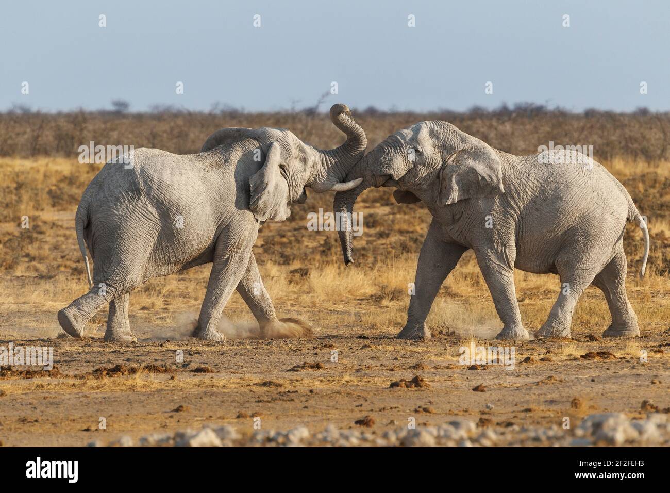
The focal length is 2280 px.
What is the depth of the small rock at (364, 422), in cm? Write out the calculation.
Opposite edges: (355, 420), (375, 423)
Physical span ≈ 16.3 cm
Span in the image = √((375 − 355)² + (423 − 420)²) = 20 px
Depth = focal length × physical span / span in the image = 2280 × 16.3 / 20 = 1858.2 cm
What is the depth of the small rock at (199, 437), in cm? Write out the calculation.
Opposite edges: (176, 440), (221, 439)
Physical span ≈ 30.8 cm
Span in the image = √((221 − 176)² + (440 − 439)²) = 45 px
Depth = focal length × physical span / span in the image = 2280 × 30.8 / 45 = 1560.5 cm
